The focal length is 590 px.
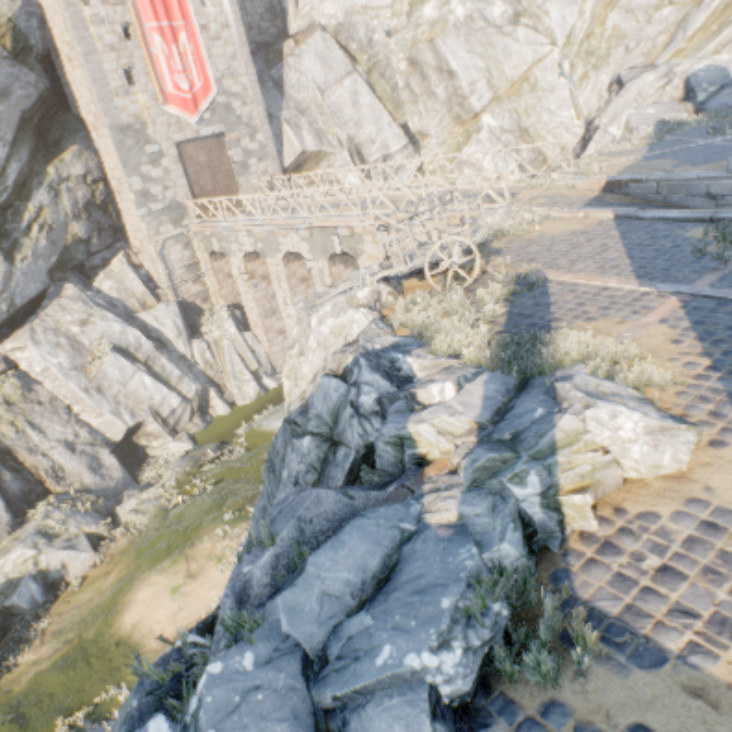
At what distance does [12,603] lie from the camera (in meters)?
18.7

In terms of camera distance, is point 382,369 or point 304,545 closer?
point 304,545

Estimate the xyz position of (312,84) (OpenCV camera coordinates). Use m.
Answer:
(-3.24, -16.97, 34.51)

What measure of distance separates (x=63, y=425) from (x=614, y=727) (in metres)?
24.7

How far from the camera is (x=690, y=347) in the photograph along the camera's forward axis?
327 inches

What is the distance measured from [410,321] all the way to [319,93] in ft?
93.3

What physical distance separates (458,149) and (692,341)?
97.0 feet

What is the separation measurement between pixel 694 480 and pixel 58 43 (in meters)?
30.5

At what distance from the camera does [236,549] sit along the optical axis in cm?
1777

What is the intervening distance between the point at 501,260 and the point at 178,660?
9973 millimetres

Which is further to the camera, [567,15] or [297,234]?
[567,15]

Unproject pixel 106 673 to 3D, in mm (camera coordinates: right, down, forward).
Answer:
(-6742, 7924, 15900)

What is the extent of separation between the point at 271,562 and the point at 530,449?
2825 millimetres

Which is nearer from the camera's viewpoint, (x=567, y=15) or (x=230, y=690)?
(x=230, y=690)

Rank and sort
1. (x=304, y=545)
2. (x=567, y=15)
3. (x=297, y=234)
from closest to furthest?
(x=304, y=545)
(x=297, y=234)
(x=567, y=15)

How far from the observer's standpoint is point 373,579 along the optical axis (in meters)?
5.48

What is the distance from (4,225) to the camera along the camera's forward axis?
2396 centimetres

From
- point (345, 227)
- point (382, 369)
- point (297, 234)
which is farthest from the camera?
point (297, 234)

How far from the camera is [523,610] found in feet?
16.7

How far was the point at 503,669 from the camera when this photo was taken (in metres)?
4.58

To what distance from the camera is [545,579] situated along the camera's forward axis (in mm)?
5328

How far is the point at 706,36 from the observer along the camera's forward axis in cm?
2864

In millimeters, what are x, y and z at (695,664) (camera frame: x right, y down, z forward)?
(2340, 2101, 4380)
